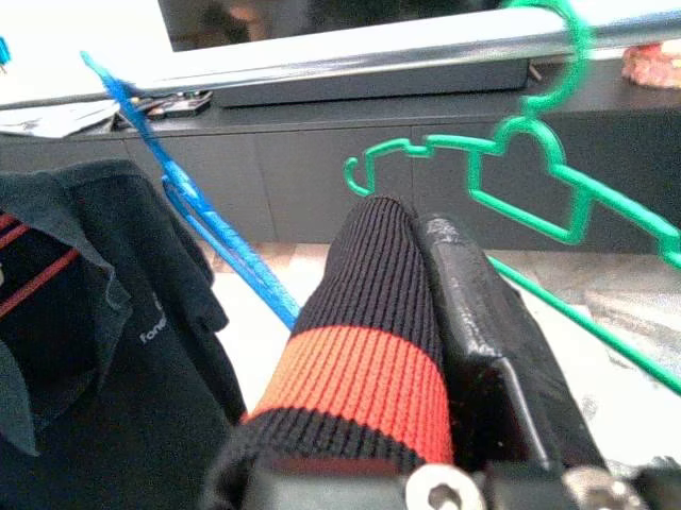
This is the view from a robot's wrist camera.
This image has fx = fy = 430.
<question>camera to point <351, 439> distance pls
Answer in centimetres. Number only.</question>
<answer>6.6</answer>
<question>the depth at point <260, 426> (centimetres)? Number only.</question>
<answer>6.9</answer>
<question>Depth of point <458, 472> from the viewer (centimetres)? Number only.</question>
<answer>6.4</answer>
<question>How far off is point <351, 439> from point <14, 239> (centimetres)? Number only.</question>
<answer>33.6</answer>
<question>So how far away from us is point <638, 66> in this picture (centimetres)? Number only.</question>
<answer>90.7</answer>
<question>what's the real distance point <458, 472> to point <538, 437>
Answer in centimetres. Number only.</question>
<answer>2.0</answer>
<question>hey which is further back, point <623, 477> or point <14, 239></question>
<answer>point <14, 239></answer>
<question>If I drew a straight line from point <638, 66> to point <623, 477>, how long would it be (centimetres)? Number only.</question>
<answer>111.6</answer>
